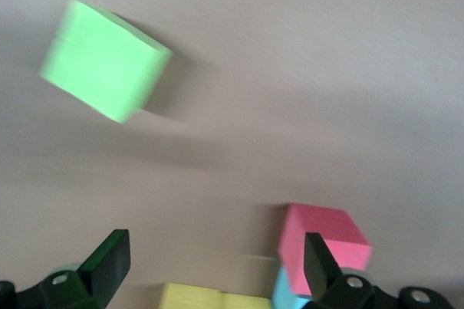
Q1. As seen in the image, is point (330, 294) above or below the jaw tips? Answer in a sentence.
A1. In the image, point (330, 294) is below the jaw tips.

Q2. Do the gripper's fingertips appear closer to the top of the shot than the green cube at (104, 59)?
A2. No.

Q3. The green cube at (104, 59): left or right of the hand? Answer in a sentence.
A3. From the hand's current position, the green cube at (104, 59) is to the left.

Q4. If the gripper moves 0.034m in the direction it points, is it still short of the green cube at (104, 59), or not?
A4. yes

